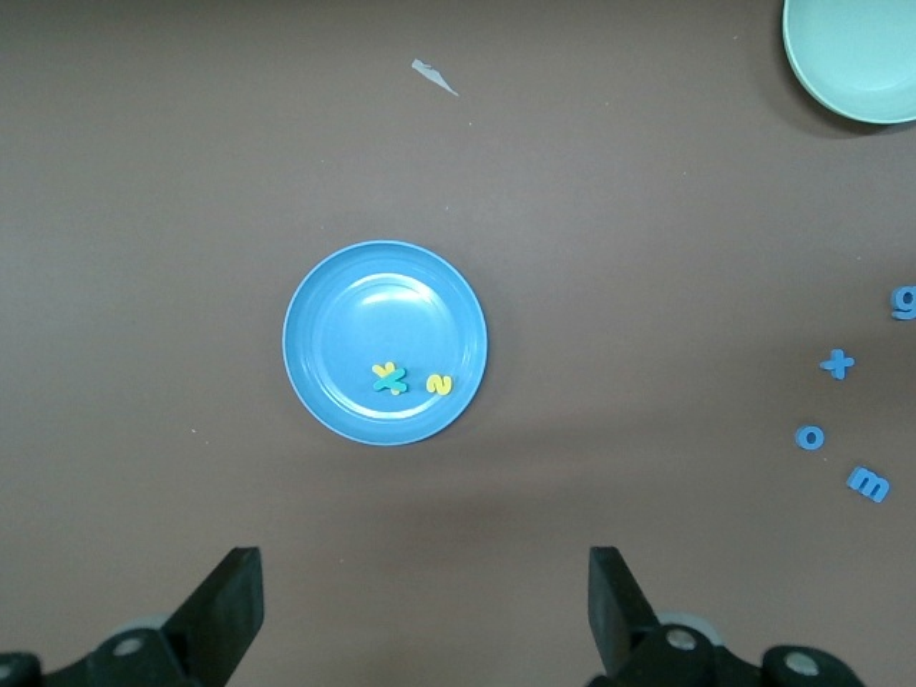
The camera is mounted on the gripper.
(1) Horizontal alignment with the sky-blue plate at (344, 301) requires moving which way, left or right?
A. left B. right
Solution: A. left
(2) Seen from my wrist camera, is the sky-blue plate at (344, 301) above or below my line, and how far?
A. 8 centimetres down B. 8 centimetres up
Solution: B. 8 centimetres up
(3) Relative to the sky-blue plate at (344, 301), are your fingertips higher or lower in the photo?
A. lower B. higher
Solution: A. lower
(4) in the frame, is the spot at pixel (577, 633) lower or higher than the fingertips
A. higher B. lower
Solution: B. lower
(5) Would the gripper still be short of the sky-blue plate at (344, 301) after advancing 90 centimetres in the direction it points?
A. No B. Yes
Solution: A. No
